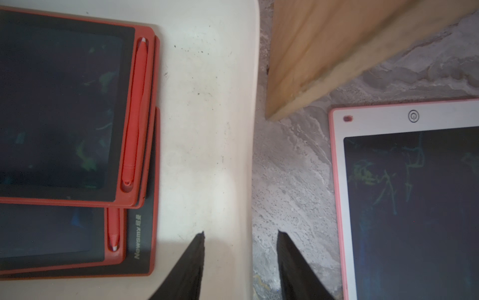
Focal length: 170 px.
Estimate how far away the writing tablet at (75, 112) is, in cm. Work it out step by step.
Actual size ≈ 14.7 cm
Edges: (74, 205), (77, 17)
Size in the image = sqrt((77 - 74)^2 + (205 - 17)^2) = 188 px
Distance = focal length * actual size / size in the image = 170 * 14.7 / 188 = 13.3 cm
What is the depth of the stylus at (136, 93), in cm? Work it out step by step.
Actual size ≈ 11.9 cm
Edges: (126, 186), (143, 37)
Size in the image = sqrt((143 - 126)^2 + (186 - 37)^2) = 150 px
Distance = focal length * actual size / size in the image = 170 * 11.9 / 150 = 13.5 cm
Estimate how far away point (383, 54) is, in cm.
5.3
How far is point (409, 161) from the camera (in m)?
0.180
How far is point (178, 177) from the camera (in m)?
0.161
